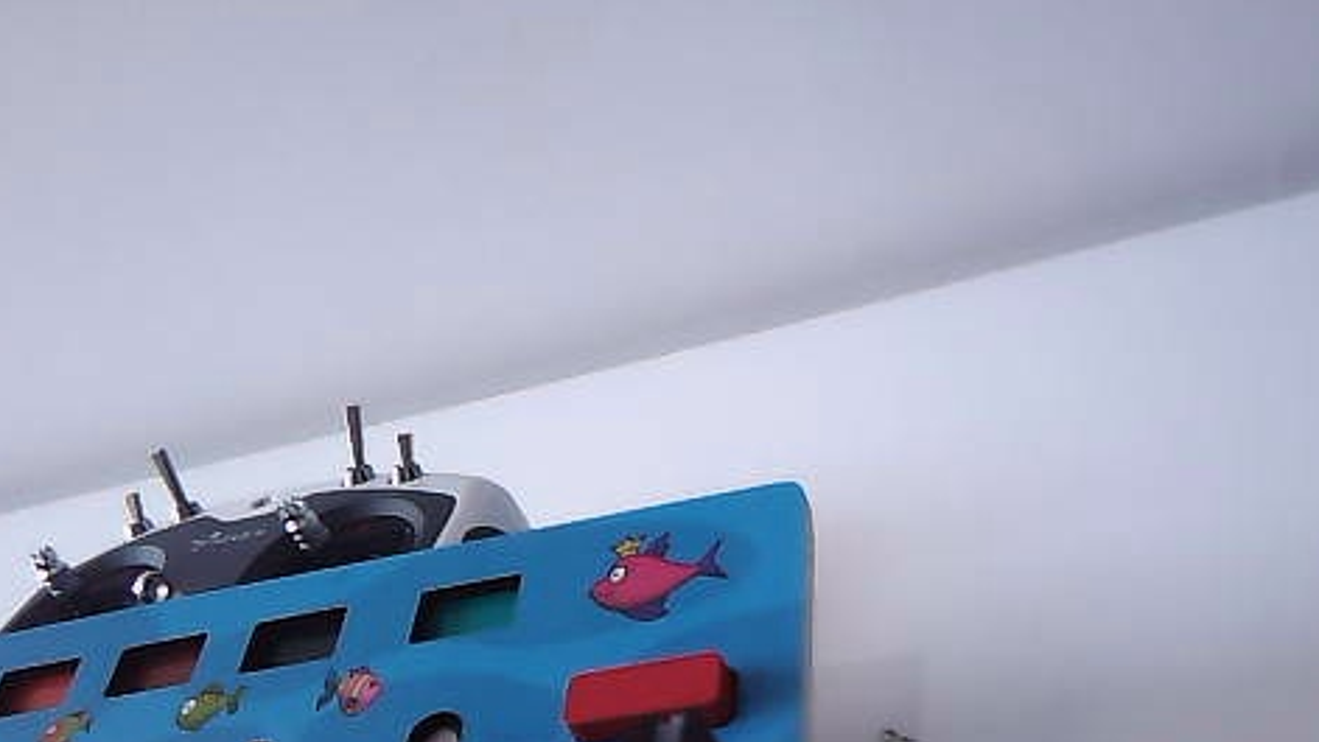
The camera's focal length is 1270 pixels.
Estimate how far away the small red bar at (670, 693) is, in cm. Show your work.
True span ~ 3.4 cm
Endpoints: (565, 711), (734, 683)
Apparent span = sqrt((734 - 565)**2 + (711 - 683)**2) = 171 px
Distance from the camera = focal length * true span / apparent span = 1270 * 3.4 / 171 = 25.3 cm
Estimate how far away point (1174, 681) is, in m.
0.295
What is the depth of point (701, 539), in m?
0.276
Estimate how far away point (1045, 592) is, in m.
0.340
